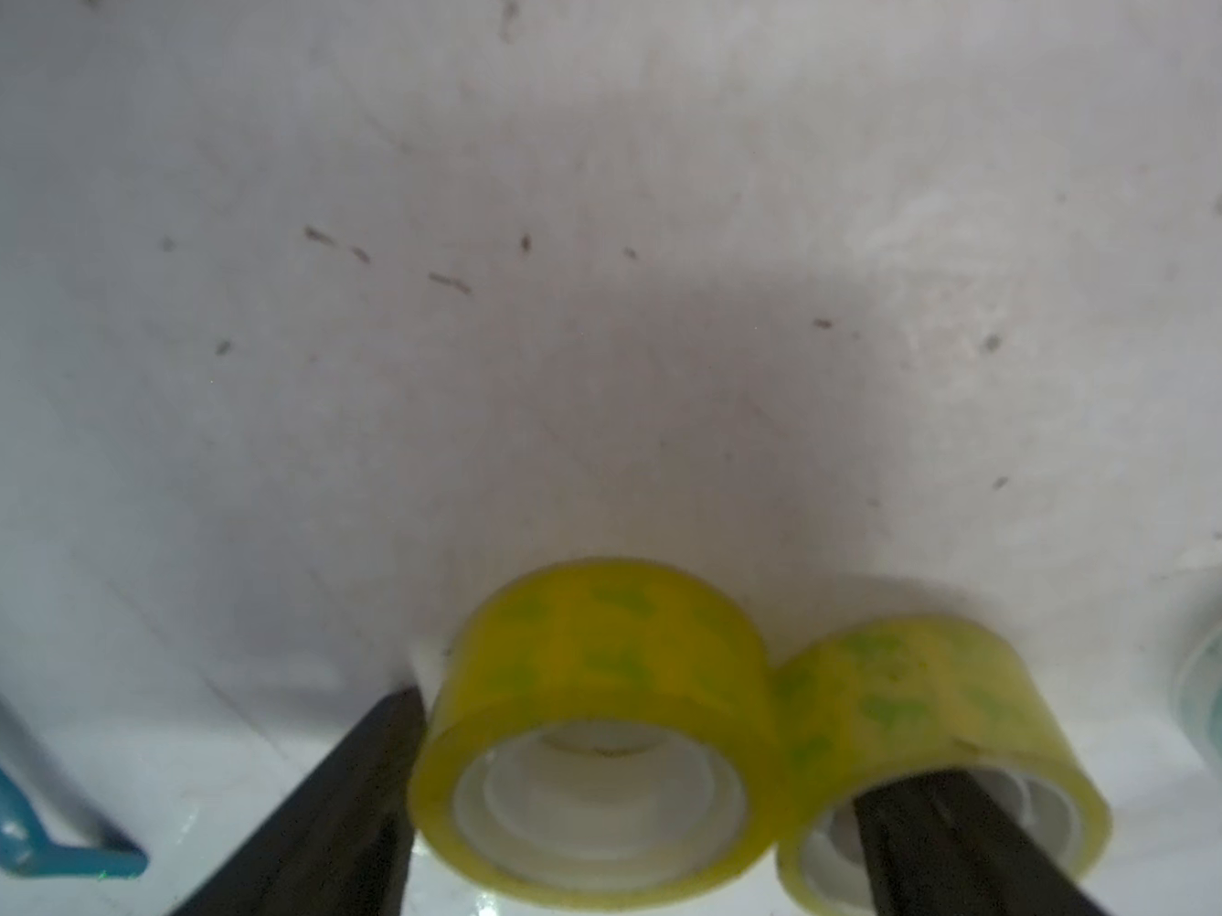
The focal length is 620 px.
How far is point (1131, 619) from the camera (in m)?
0.09
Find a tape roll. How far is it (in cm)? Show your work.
Location: (901, 697)
Edge pixels: (790, 798), (1057, 727)
Size in pixels = √((1057 - 790)² + (798 - 727)²) = 276 px
Actual size ≈ 3.6 cm
Distance = focal length · actual size / size in pixels = 620 · 3.6 / 276 = 8.1 cm
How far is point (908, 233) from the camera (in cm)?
6.1
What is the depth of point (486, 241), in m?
0.06
